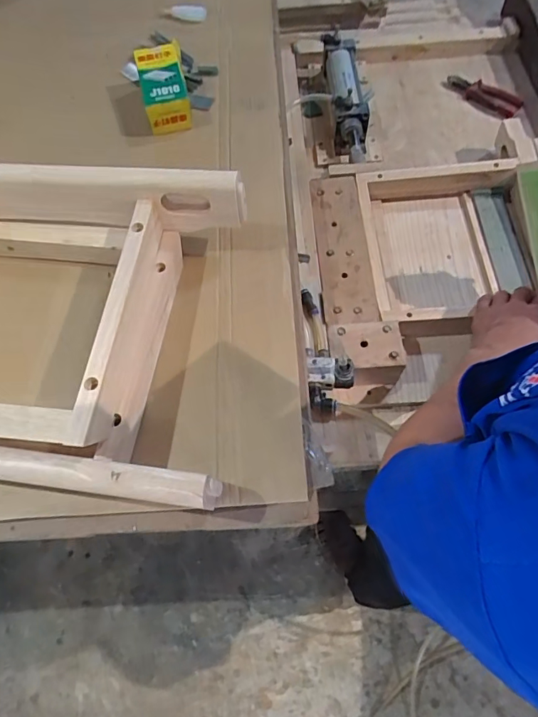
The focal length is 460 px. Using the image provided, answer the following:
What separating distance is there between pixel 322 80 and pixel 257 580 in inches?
50.54

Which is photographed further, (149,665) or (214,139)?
(149,665)

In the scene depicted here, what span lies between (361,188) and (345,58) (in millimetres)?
333

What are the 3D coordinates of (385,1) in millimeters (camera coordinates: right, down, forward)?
(296, -908, 1182)

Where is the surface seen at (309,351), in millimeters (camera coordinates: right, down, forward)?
(55, -10, 621)

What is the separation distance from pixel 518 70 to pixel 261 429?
97.1 cm

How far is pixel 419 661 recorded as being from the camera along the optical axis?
3.840ft

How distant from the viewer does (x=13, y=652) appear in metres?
1.274

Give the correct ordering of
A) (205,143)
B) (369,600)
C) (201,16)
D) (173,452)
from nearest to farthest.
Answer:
1. (173,452)
2. (205,143)
3. (201,16)
4. (369,600)

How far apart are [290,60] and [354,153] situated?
253 millimetres

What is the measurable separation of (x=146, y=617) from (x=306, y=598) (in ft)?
1.491

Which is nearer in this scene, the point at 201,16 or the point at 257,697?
the point at 201,16

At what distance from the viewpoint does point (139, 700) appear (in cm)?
120.9

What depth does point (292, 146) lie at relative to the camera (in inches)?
30.69

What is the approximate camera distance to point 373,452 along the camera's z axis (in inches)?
25.75

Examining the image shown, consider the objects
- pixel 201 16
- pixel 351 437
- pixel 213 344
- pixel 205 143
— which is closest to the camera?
pixel 213 344

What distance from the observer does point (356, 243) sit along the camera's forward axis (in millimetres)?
728

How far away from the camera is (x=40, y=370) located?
1.853 ft

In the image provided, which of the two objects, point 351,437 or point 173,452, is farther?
point 351,437

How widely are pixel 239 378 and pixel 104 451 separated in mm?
160

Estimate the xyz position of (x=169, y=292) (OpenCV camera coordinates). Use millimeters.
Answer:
(-120, -79, 560)

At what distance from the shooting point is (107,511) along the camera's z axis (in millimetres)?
482

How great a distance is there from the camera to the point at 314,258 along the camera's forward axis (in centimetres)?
70.3
